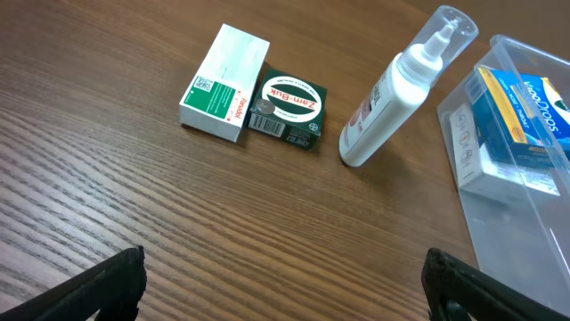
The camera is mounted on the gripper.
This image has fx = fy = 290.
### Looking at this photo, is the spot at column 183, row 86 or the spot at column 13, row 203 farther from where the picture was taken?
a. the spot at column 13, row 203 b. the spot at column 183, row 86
b. the spot at column 183, row 86

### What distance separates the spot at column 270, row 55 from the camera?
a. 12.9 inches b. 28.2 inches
a. 12.9 inches

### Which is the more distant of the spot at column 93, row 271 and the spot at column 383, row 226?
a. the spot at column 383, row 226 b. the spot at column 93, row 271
a. the spot at column 383, row 226

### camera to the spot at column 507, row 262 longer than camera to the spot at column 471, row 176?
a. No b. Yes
a. No

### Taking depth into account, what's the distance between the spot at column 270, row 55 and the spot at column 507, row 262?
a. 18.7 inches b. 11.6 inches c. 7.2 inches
b. 11.6 inches

